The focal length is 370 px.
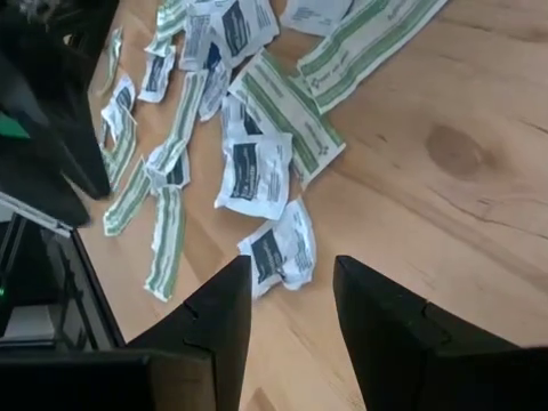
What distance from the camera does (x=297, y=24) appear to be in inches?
8.69

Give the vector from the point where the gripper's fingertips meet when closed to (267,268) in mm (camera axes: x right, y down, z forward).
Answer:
(-11, 17, 97)

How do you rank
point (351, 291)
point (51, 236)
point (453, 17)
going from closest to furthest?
1. point (351, 291)
2. point (453, 17)
3. point (51, 236)

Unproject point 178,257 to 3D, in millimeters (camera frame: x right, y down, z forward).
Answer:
(-70, 38, 270)

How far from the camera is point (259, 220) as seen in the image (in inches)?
8.68

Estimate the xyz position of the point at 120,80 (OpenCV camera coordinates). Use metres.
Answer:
(-0.158, -0.128, 0.372)

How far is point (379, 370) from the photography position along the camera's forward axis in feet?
0.247

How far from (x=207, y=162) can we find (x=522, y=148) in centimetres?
18.9

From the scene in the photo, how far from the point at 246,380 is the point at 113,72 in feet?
1.164

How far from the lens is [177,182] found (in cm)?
27.9

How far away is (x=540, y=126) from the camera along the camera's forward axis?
134mm

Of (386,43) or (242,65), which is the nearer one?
(386,43)

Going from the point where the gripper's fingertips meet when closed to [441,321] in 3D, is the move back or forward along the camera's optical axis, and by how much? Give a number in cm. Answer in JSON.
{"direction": "back", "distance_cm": 4.3}

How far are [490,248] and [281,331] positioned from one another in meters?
0.109

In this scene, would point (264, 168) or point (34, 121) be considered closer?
point (34, 121)

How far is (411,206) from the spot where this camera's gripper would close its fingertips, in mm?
75

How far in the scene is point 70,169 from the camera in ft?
0.510

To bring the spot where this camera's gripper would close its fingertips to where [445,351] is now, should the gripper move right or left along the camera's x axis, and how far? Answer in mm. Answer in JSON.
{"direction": "right", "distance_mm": 19}

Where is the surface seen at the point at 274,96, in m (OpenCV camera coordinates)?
(0.000, -0.065, 0.220)

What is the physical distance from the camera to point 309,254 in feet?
0.612

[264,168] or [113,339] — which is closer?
[264,168]

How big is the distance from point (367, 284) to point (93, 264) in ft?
1.172

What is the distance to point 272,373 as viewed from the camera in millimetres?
197

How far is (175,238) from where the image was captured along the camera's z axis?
0.899ft

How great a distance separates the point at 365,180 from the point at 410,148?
0.025 m

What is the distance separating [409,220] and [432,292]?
31 mm

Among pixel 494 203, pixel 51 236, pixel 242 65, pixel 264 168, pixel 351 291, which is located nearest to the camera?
pixel 351 291
